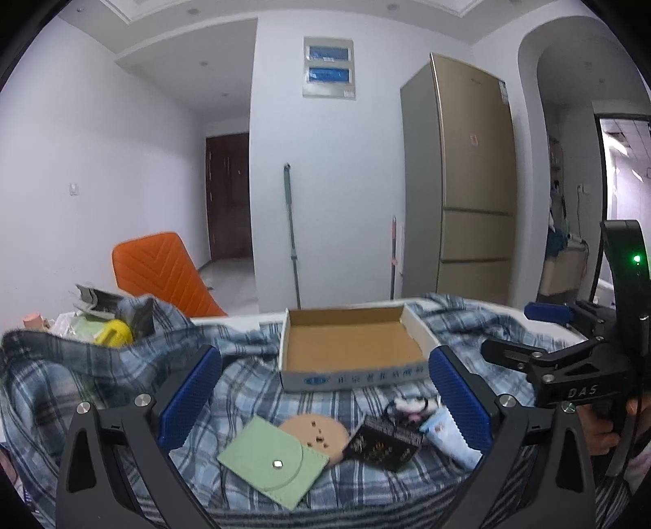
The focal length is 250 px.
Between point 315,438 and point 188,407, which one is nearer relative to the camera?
point 188,407

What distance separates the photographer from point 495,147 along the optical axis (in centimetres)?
93.8

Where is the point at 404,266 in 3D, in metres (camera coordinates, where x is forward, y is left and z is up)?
(1.590, -0.519, 0.052)

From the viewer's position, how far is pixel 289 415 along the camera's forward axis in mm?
278

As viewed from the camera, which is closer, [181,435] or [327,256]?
[181,435]

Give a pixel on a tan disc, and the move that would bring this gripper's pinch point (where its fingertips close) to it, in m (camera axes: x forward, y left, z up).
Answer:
(313, 433), offset (0.103, 0.012, -0.139)

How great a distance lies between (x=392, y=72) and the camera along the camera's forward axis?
48.04 inches

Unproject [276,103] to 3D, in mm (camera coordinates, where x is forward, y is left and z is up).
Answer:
(1234, 297, 1033)

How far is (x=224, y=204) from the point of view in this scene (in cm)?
379.7

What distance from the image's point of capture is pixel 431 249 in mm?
1194

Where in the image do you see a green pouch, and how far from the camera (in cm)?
(273, 460), 18.9 cm

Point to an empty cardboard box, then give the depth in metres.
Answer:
(354, 379), 0.315 metres

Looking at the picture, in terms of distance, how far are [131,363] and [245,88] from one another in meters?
3.296

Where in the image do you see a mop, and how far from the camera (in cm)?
[291, 228], 145.2 cm

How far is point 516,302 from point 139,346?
1875 mm

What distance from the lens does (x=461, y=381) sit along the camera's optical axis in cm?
8.0

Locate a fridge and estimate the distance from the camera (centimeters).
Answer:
[472,183], 99.0 centimeters

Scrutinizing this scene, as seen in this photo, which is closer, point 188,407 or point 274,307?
point 188,407

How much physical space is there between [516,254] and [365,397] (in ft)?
5.247

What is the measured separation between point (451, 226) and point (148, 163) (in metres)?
2.732

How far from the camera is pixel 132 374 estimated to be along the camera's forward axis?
0.649 ft

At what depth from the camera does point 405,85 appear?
1.155m

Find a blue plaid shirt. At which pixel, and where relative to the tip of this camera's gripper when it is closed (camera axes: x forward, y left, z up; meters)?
(252, 383), offset (0.200, 0.106, -0.124)
